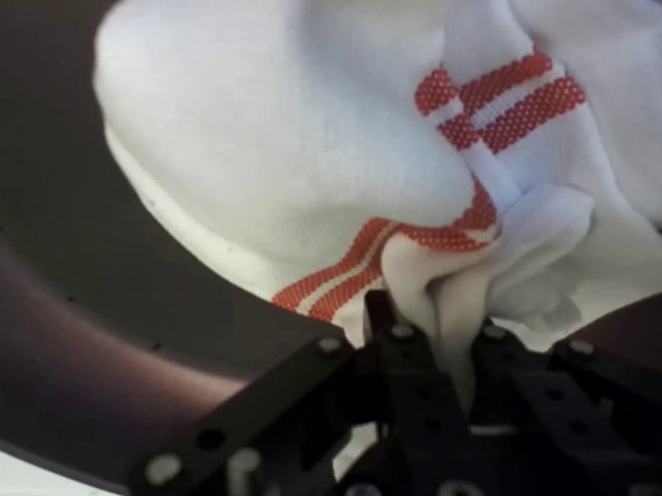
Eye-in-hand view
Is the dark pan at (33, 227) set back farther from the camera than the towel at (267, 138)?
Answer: yes
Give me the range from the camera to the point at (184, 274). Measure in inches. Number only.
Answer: 8.8
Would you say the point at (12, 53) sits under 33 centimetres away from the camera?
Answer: yes
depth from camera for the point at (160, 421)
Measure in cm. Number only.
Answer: 25.8
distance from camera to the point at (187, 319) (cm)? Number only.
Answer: 24.3
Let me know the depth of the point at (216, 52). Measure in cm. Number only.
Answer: 12.7
